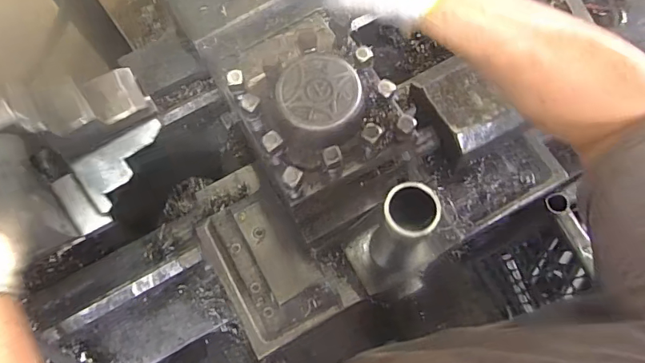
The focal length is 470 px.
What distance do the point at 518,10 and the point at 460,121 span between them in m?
0.240

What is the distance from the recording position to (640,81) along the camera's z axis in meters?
0.341

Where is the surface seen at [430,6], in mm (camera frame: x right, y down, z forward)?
(72, -118, 317)

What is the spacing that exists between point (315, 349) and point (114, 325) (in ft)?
2.870

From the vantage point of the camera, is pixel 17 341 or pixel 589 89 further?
pixel 17 341

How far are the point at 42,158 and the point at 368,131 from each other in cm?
39.2

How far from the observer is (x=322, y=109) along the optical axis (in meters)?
0.449

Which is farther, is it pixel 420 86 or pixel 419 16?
pixel 420 86

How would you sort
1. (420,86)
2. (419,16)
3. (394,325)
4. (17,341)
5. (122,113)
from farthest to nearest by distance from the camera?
(394,325) → (420,86) → (122,113) → (17,341) → (419,16)

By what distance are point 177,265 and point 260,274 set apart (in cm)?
12.0

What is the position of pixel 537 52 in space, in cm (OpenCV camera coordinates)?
(15.4, -9.2, 33.7)

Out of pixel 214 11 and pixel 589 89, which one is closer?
pixel 589 89

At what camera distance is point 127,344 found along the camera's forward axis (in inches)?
27.28

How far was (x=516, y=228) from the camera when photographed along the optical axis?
1.127 m

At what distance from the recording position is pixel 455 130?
568 mm

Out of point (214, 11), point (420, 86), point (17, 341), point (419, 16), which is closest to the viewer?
point (419, 16)

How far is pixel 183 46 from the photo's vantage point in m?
0.711

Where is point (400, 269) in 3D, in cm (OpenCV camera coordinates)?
(9.9, 11.1, 59.9)

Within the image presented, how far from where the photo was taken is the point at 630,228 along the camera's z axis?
11.35 inches

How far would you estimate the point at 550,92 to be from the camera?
351 millimetres

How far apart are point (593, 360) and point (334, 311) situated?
15.02 inches

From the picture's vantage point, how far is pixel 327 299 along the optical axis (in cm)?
60.8

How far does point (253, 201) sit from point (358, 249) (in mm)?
161
